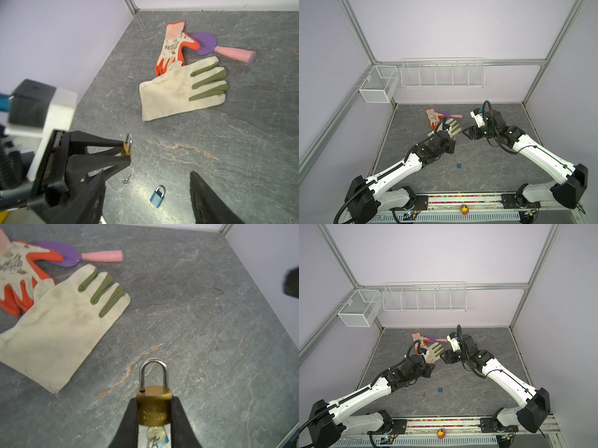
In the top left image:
[INFO] the blue padlock at (x=157, y=197) side-to-side offset from the jaws: Right 0.03 meters
[INFO] fingers to the blue padlock at (x=157, y=197) forward along the gripper's pointing direction: 0.12 meters
